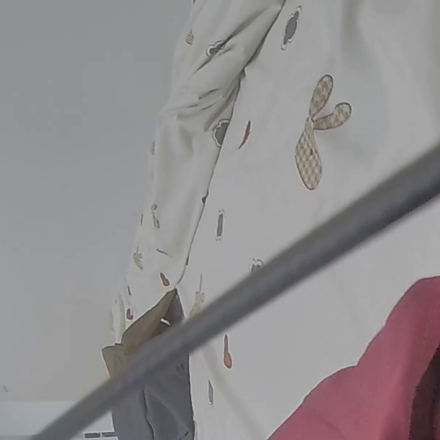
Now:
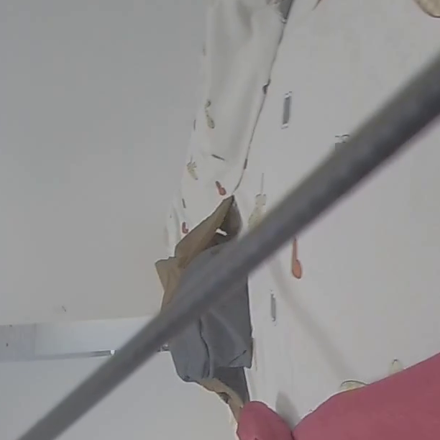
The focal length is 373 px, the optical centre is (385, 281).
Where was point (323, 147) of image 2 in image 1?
[245, 265]
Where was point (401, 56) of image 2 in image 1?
[290, 211]
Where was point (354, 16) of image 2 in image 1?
[265, 167]
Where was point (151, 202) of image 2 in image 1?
[96, 287]
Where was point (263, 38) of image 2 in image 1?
[202, 158]
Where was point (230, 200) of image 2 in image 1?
[173, 292]
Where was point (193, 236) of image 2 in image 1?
[140, 325]
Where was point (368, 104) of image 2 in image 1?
[272, 241]
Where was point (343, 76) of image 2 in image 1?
[257, 213]
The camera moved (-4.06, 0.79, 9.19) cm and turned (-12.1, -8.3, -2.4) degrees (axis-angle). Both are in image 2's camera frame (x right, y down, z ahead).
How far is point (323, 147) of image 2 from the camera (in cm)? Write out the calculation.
Match in image 1: (245, 265)
Lens distortion: too large to triangulate
Depth ≈ 30.4 cm
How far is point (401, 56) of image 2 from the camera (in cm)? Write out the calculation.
Match in image 1: (290, 211)
Lens distortion: too large to triangulate
Depth ≈ 19.3 cm
